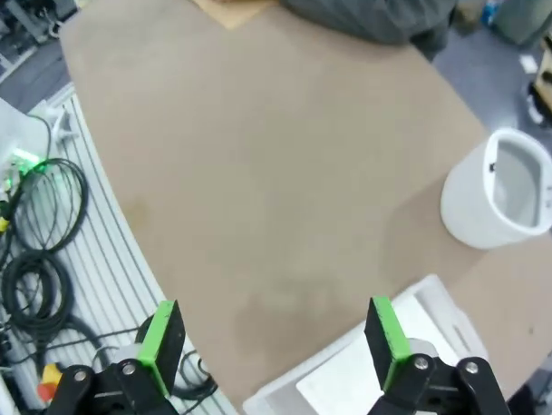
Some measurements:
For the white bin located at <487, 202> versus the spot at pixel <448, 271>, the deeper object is the spot at pixel <448, 271>.
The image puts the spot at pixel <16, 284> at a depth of 60.3 cm.
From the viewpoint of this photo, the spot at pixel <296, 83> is 52.8 cm away.
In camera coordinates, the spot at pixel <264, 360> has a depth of 42.9 cm.
